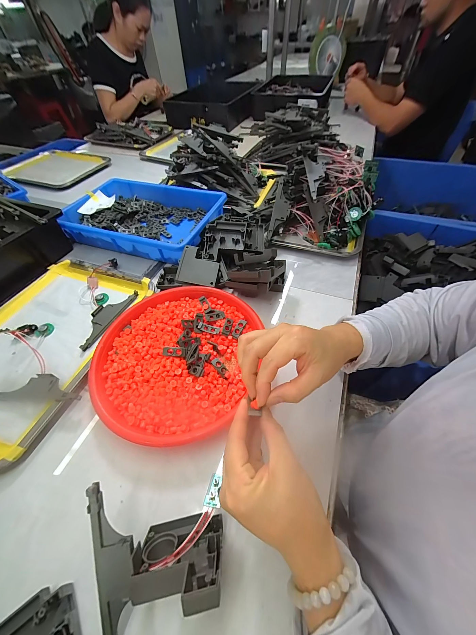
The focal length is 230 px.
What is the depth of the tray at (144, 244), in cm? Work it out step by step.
Edge pixels: (63, 209), (204, 229)
True span ≈ 35.4 cm
Span in pixels = sqrt((204 - 63)^2 + (229 - 209)^2) = 142 px
Distance = focal length * true span / span in pixels = 230 * 35.4 / 142 = 57.3 cm
